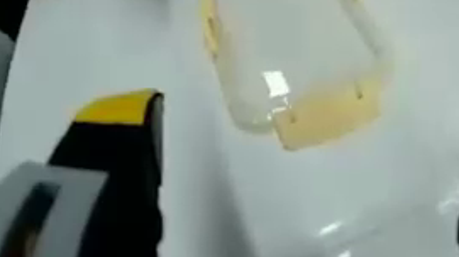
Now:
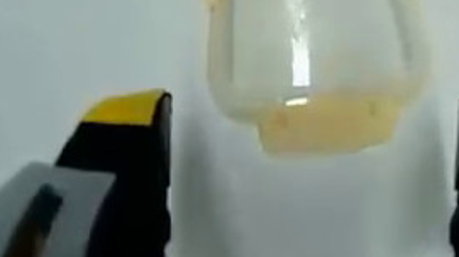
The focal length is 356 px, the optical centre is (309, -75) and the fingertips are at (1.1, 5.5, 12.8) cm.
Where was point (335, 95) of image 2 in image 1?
[325, 86]
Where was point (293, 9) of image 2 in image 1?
[276, 41]
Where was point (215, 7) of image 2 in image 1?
[217, 53]
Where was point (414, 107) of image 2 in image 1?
[392, 84]
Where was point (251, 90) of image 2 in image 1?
[260, 105]
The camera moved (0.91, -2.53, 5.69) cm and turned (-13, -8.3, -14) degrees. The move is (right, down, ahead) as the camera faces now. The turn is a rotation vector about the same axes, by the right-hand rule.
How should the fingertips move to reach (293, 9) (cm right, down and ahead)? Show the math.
In image 1: (276, 41)
Lens distortion: small
Without the rotation = (276, 41) rotated by (13, 8.3, 14) degrees = (312, -48)
Disparity in y = -48 − 9 = -57 px
Pixels from centre = -48 − (-75) = 27 px
Depth = (focal length × move down − pixels from centre × move ahead) ÷ disparity = (356 × (-2.53) − 27 × 5.69) ÷ (-57) = (-900.68 − 153.63) ÷ (-57) = -1054.31 ÷ (-57) = 18.5 cm
Right of the camera = (x − centre x) × depth ÷ focal length = (293 − 309) × 18.5 ÷ 356 = -0.8 cm
Down from the camera = (y − centre y) × depth ÷ focal length = (9 − (-75)) × 18.5 ÷ 356 = 4.4 cm
Offset = (right, down, depth) − fingertips = (-0.8, 4.4, 18.5) − (1.1, 5.5, 12.8) = (-1.9, -1.1, 5.7) cm
Is that point where the fingertips would close? no
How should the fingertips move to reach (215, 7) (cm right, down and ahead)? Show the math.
In image 1: (217, 53)
Lens distortion: too large to triangulate
Estimated depth ≈ 19.2 cm
Right of the camera ≈ -5.3 cm
Down from the camera ≈ 4.6 cm
Offset = (right, down, depth) − fingertips = (-5.3, 4.6, 19.2) − (1.1, 5.5, 12.8) = (-6.4, -0.9, 6.4) cm
Is that point where the fingertips would close? no
